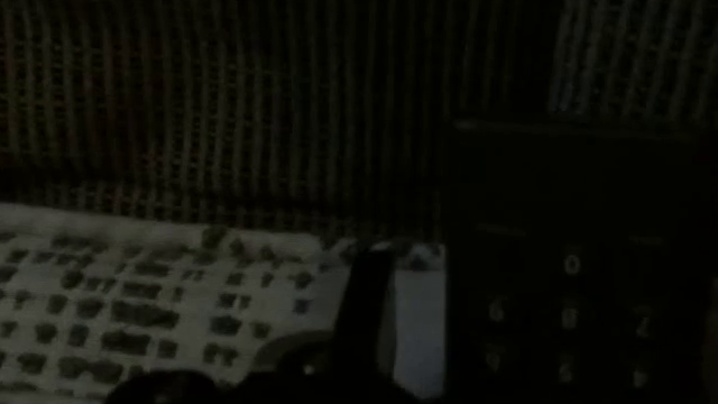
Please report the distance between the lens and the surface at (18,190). about 24.6 cm
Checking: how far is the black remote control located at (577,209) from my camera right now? about 13.4 cm
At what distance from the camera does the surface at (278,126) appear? about 22.2 cm
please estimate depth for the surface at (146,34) about 22.1 cm
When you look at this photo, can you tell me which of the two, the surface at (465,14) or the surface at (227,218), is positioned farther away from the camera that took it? the surface at (227,218)
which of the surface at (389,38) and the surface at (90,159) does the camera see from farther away the surface at (90,159)
